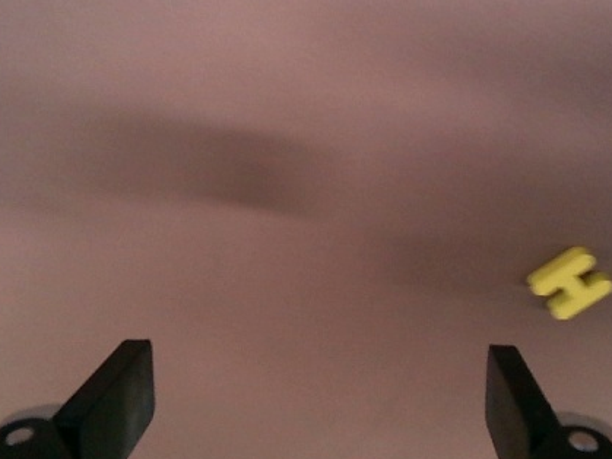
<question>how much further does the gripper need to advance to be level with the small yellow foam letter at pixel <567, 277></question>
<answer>11.0 cm.</answer>
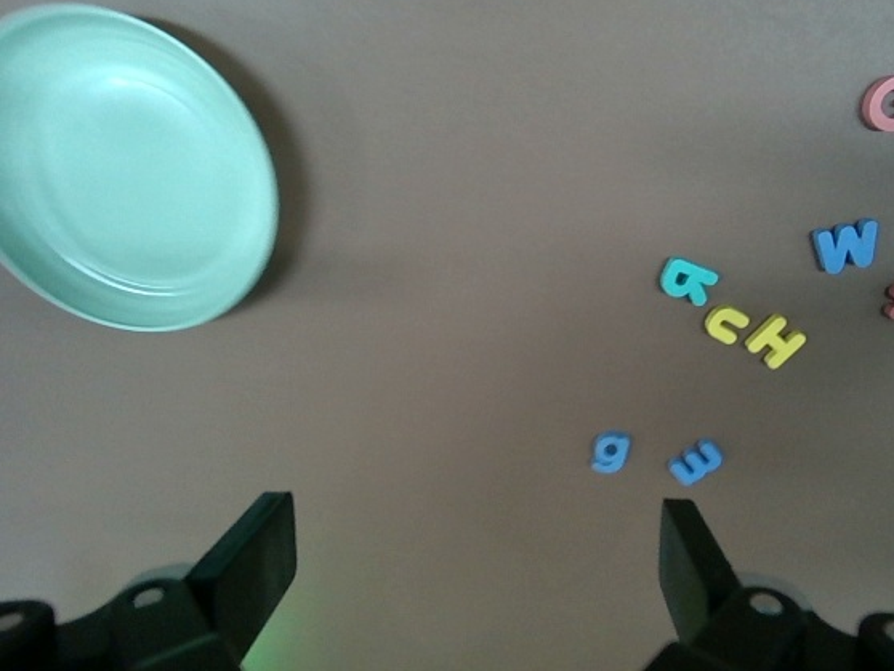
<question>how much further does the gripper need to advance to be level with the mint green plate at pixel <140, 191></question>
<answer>24.5 cm.</answer>
